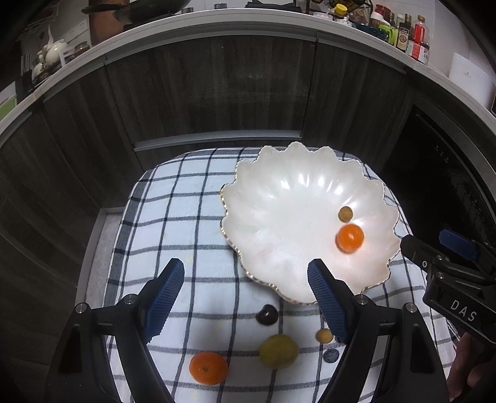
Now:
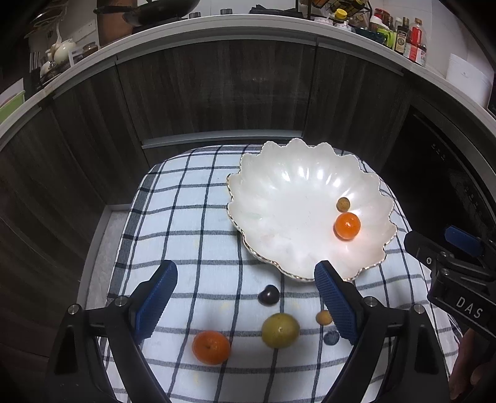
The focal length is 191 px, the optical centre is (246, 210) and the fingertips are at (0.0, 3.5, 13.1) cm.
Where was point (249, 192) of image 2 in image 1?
[245, 202]
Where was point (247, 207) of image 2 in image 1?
[243, 220]
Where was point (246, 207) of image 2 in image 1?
[242, 219]
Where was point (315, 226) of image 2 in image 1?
[316, 238]
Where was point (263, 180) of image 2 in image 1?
[261, 189]
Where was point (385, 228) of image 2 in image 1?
[389, 242]
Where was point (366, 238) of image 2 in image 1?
[370, 252]
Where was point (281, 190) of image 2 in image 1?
[280, 199]
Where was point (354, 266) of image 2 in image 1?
[357, 282]
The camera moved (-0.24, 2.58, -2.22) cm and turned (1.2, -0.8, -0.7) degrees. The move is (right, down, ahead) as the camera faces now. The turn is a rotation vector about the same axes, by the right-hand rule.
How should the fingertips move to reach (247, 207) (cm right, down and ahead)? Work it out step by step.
Match in image 1: (243, 220)
Lens distortion: small
With the camera's turn undone = (243, 220) rotated by (-1.2, 0.8, 0.7) degrees = (246, 224)
Disparity in y = 224 - 207 = 17 px
Pixels from centre = 224 - 210 = 14 px
Depth = (focal length * move down - pixels from centre * move ahead) / disparity = (191 * 2.58 - 14 * (-2.22)) / 17 = (492.78 - (-31.08)) / 17 = 523.86 / 17 = 30.8 cm
Right of the camera = (x - centre x) * depth / focal length = (247 - 246) * 30.8 / 191 = 0.2 cm
Down from the camera = (y - centre y) * depth / focal length = (207 - 210) * 30.8 / 191 = -0.5 cm
From the fingertips = (right, down, depth) - fingertips = (0.2, -0.5, 30.8) - (0.0, 3.5, 13.1) = (0.2, -4.0, 17.7) cm
Is that point where the fingertips would close? no
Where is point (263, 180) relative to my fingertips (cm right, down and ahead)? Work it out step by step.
Match in image 1: (261, 189)
Lens distortion: small
With the camera's turn undone = (261, 189) rotated by (-1.2, 0.8, 0.7) degrees = (264, 193)
Disparity in y = 193 - 180 = 13 px
Pixels from centre = 193 - 210 = -17 px
Depth = (focal length * move down - pixels from centre * move ahead) / disparity = (191 * 2.58 - (-17) * (-2.22)) / 13 = (492.78 - 37.74) / 13 = 455.04 / 13 = 35.0 cm
Right of the camera ≈ 3.3 cm
Down from the camera ≈ -5.6 cm
From the fingertips = (right, down, depth) - fingertips = (3.3, -5.6, 35.0) - (0.0, 3.5, 13.1) = (3.3, -9.1, 21.9) cm
Is that point where the fingertips would close? no
